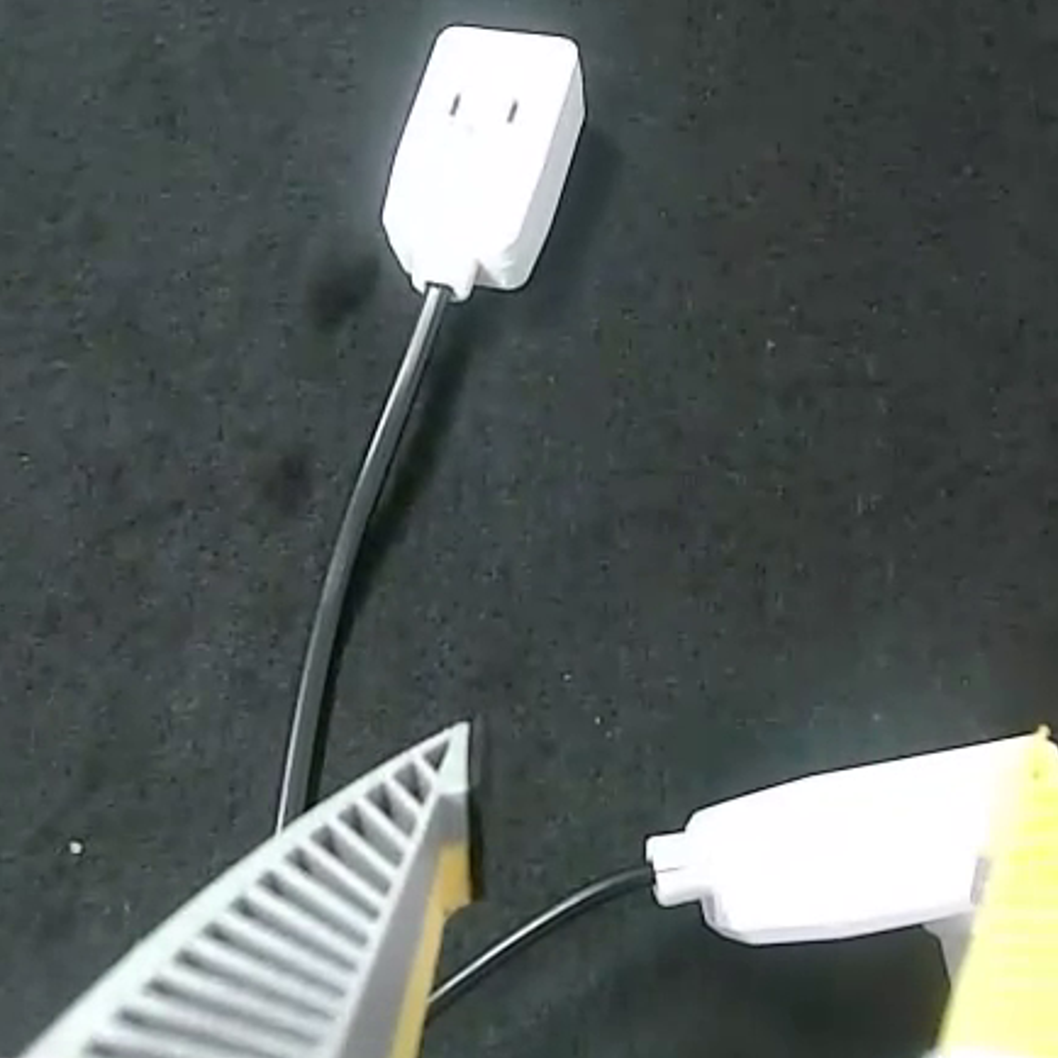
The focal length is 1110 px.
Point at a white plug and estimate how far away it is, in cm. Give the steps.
Location: (493, 127)
Edges: (402, 135), (562, 186)
Size in the image = sqrt((562 - 402)**2 + (186 - 135)**2) = 168 px
Real size ~ 3.2 cm
Depth = focal length * real size / size in the image = 1110 * 3.2 / 168 = 21.1 cm
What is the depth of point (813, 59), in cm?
22.9
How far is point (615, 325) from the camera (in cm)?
21.2
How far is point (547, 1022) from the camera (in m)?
0.170
